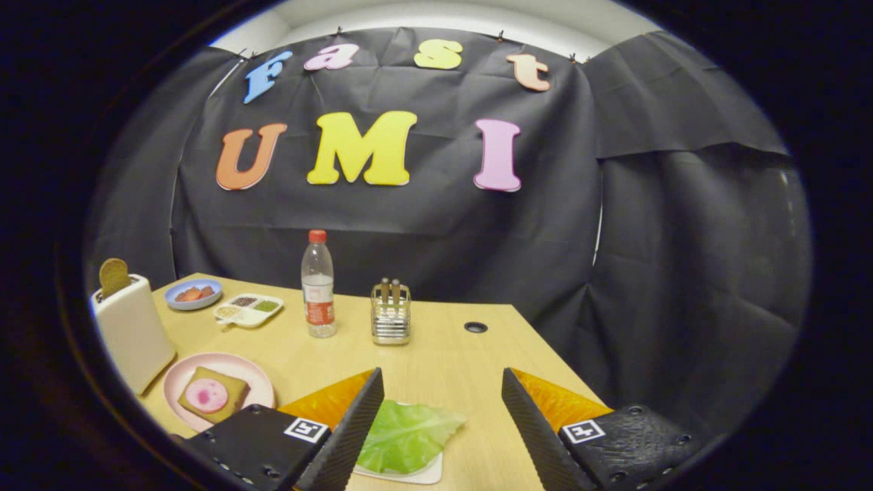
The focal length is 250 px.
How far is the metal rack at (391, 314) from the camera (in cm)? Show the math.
Physical size ≈ 7.5 cm
Edges: (371, 311), (410, 311)
Apparent size = 410 − 371 = 39 px
Distance = focal length × physical size ÷ apparent size = 250 × 7.5 ÷ 39 = 48.1 cm
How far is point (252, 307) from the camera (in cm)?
43.5
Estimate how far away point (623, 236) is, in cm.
70.3
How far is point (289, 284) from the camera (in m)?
0.728
